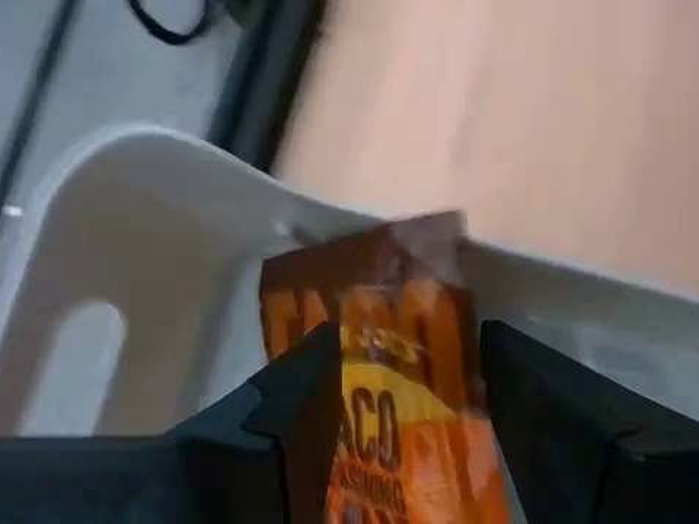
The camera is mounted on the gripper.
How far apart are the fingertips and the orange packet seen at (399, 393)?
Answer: 0.4 inches.
